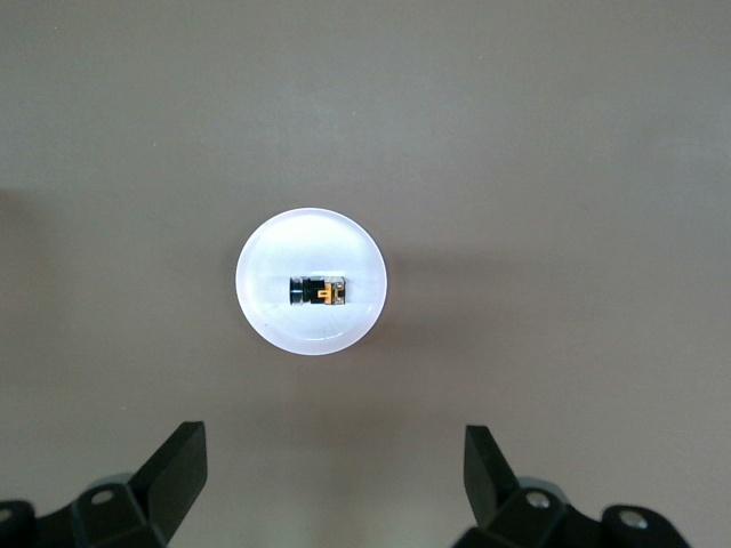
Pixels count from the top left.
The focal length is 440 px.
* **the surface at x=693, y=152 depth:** 54 cm
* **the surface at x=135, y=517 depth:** 10 cm
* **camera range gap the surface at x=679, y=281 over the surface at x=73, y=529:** 47 cm
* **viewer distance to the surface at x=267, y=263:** 55 cm
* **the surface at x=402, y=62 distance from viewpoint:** 51 cm
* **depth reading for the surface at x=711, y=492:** 62 cm
